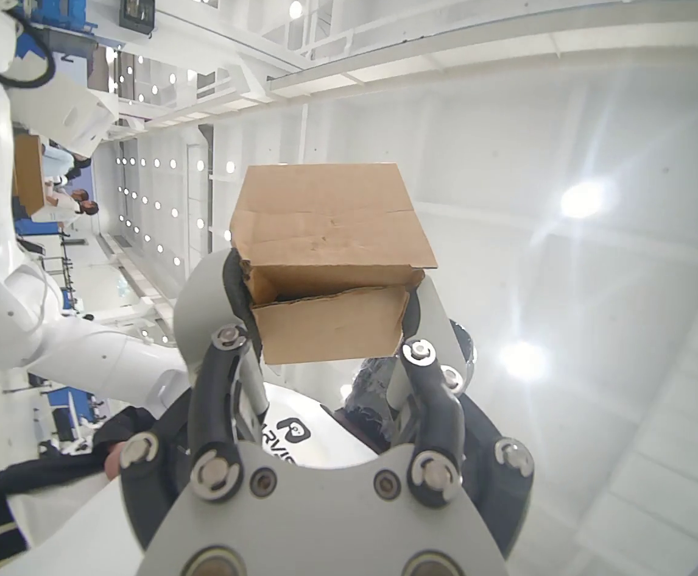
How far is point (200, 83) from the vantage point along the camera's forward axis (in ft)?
22.090

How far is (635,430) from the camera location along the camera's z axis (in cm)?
507.7

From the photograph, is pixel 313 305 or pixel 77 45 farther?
pixel 77 45

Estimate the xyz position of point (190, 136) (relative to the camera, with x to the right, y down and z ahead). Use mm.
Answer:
(-4626, -4440, 7899)

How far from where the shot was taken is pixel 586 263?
16.158 ft

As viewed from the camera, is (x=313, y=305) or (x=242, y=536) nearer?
(x=242, y=536)

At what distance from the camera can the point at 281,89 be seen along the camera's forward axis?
20.158 feet

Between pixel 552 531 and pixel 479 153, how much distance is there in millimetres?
7307

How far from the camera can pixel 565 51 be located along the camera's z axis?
4168mm

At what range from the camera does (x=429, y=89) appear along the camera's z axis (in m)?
5.487

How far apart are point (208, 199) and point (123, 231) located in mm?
2780

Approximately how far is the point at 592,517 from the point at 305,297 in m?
7.976

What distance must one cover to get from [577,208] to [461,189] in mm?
1888

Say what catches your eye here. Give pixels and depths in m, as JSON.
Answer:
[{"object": "carton", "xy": [328, 223], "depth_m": 0.121}]

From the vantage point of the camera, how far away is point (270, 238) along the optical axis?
113 mm

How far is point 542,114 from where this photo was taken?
15.500ft

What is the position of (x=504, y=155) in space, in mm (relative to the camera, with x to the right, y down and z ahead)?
(2732, -2339, 5184)

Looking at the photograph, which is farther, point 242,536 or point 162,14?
point 162,14
